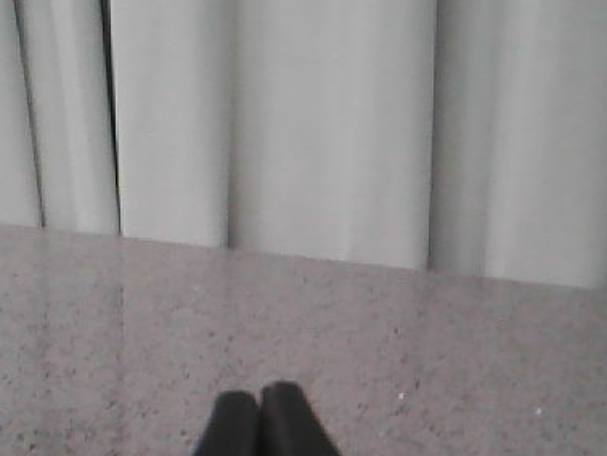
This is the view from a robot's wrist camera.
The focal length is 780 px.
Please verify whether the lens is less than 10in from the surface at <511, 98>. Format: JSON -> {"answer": false}
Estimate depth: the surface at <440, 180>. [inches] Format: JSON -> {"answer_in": 24.8}
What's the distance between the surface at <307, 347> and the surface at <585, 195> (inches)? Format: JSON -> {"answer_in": 10.1}
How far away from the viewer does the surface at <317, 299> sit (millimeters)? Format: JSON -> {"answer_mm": 567}
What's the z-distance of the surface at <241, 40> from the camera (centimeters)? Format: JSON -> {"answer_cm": 64.0}
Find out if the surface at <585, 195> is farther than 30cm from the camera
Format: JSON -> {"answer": true}
